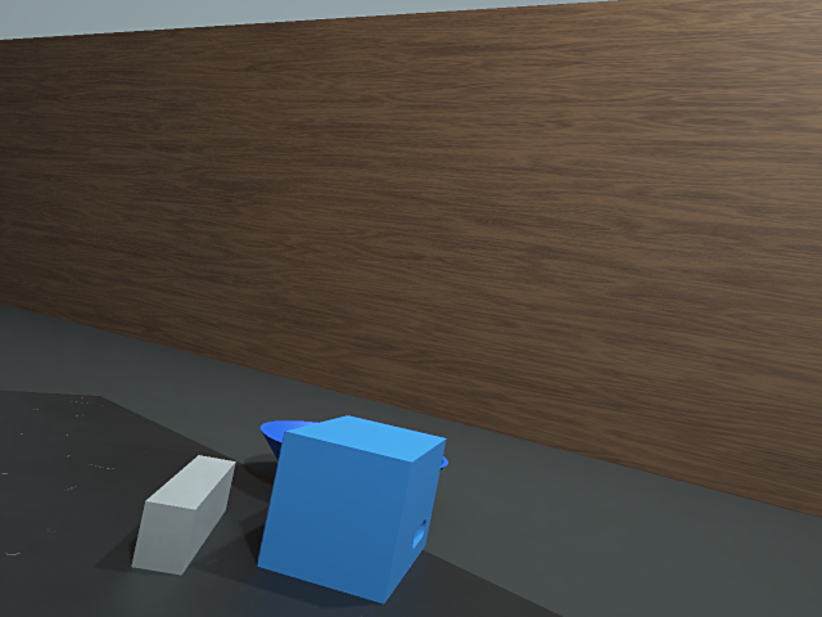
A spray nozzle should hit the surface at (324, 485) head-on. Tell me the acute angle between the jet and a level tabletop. ~0°
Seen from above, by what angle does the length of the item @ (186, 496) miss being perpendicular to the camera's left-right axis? ~5°
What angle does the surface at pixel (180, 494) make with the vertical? ~90°
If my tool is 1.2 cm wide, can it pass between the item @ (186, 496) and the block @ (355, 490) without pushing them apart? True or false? true
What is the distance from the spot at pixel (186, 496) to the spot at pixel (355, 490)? ~5.7 cm
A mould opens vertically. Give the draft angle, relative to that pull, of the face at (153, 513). ~0°
